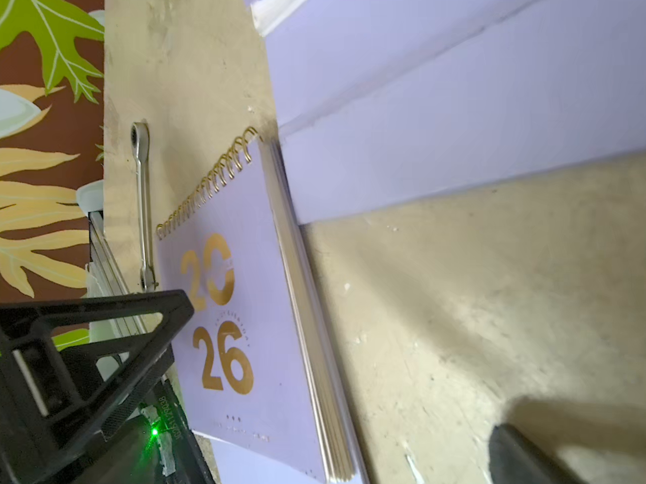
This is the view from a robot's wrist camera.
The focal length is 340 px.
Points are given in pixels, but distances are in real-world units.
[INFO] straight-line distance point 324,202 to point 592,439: 10.4 centimetres
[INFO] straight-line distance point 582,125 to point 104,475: 12.9 centimetres
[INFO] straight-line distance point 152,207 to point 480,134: 27.0 centimetres
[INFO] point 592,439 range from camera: 8.2 centimetres
